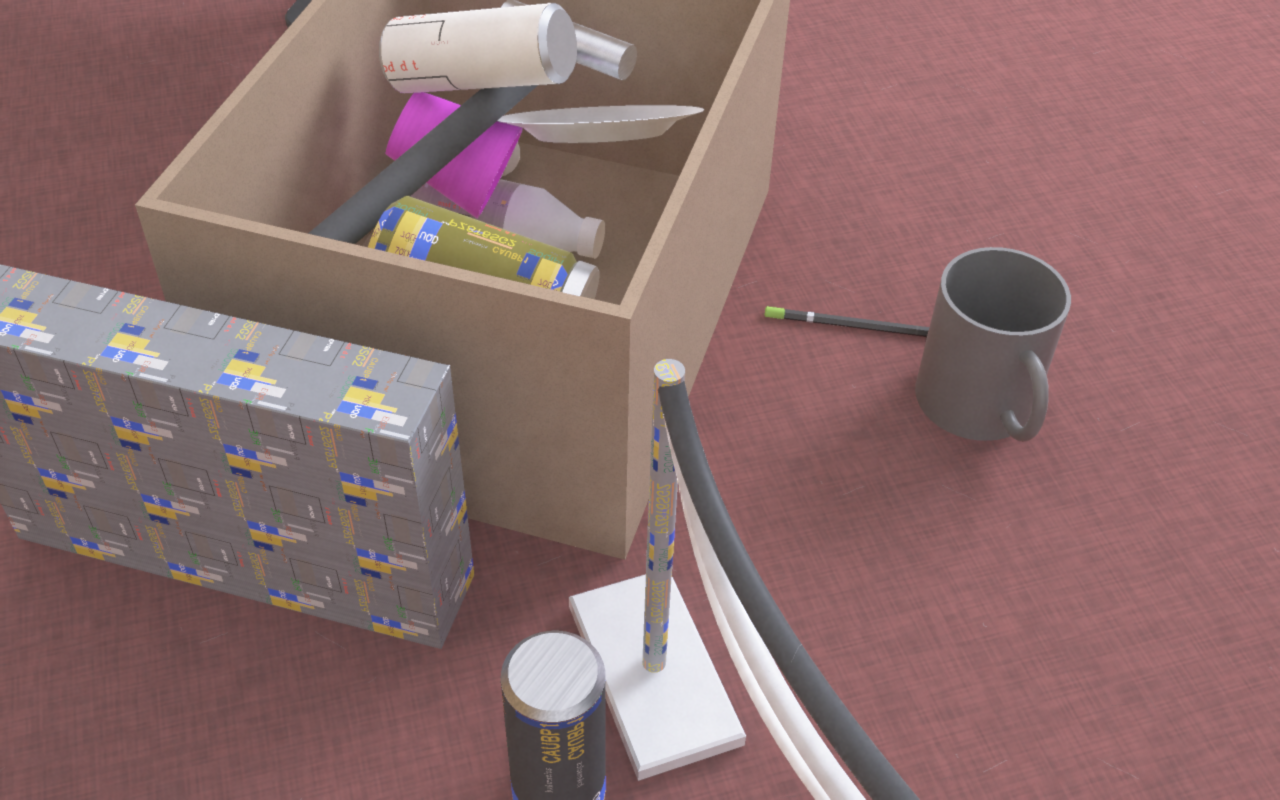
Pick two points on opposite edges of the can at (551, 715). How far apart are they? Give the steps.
Physical size ≈ 5.1 cm
Edges: (504, 715), (605, 715)
Size in the image = 605 - 504 = 101 px
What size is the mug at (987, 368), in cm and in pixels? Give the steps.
Physical size ≈ 13.5 cm
Edges: (972, 438), (1013, 250)
Size in the image = sqrt((1013 - 972)^2 + (438 - 250)^2) = 192 px
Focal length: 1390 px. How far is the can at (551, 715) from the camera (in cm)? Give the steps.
Distance = focal length * physical size / size in the image = 1390 * 5.1 / 101 = 70.2 cm
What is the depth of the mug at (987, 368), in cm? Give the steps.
Distance = focal length * physical size / size in the image = 1390 * 13.5 / 192 = 97.7 cm
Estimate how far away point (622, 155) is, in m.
1.179
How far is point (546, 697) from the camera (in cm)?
68.9
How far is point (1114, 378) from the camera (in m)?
1.031
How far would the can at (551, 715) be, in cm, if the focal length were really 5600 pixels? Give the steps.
Distance = focal length * physical size / size in the image = 5600 * 5.1 / 101 = 282.8 cm
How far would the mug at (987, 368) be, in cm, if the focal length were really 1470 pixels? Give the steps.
Distance = focal length * physical size / size in the image = 1470 * 13.5 / 192 = 103.4 cm
